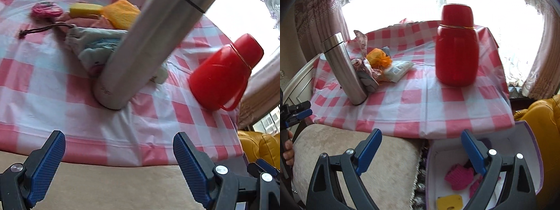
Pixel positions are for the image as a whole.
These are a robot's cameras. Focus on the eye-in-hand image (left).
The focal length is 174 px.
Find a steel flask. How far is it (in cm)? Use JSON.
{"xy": [150, 39], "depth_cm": 18.4}
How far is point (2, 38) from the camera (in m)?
0.245
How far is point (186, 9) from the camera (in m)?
0.153
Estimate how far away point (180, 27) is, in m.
0.169
